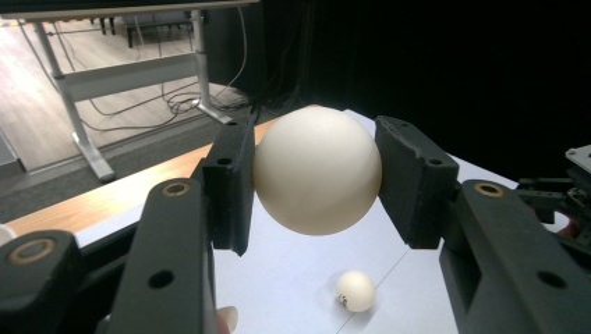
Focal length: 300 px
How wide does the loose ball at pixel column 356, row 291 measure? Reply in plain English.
For the loose ball at pixel column 356, row 291, the width is 4.0 centimeters.
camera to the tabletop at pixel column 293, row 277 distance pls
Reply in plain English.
From the viewpoint of this photo, the tabletop at pixel column 293, row 277 is 34.4 centimeters away.
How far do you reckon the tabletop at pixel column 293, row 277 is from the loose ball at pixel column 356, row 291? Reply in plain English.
The actual distance between the tabletop at pixel column 293, row 277 and the loose ball at pixel column 356, row 291 is close to 7.8 centimeters.
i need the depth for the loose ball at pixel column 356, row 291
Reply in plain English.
The loose ball at pixel column 356, row 291 sits 29.7 centimeters from the camera.
